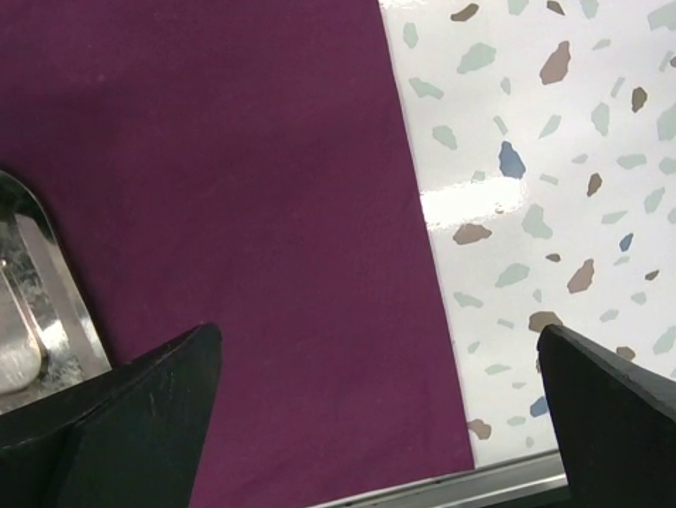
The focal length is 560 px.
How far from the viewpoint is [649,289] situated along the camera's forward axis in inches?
12.35

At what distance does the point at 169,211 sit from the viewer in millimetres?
296

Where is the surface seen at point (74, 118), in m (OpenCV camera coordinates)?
(-0.127, -0.066, 0.281)

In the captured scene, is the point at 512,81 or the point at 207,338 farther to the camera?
the point at 512,81

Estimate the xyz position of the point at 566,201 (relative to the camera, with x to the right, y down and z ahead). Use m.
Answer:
(0.126, -0.029, 0.298)

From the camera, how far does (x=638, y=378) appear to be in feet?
0.32

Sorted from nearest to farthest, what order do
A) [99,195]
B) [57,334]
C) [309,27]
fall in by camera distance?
1. [309,27]
2. [99,195]
3. [57,334]

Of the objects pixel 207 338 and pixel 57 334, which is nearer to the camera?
pixel 207 338

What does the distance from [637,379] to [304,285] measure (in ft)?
0.74

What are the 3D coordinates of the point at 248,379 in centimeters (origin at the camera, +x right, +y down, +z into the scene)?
(-5.2, 7.3, 32.6)

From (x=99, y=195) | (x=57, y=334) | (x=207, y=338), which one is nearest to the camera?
(x=207, y=338)

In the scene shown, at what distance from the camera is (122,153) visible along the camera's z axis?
287mm

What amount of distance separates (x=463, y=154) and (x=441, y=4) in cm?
7.3

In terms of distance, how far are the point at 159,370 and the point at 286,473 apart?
0.26 m

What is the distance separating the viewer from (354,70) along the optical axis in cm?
27.6

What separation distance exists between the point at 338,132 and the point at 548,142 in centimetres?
11.1

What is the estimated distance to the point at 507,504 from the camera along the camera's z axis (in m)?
0.35

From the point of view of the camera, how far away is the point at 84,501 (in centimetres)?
8.4

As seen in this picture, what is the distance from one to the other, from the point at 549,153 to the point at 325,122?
0.12 meters

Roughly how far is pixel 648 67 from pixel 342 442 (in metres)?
0.27

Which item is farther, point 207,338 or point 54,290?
point 54,290

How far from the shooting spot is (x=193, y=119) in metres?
0.28

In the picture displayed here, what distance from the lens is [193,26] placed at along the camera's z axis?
0.27 metres
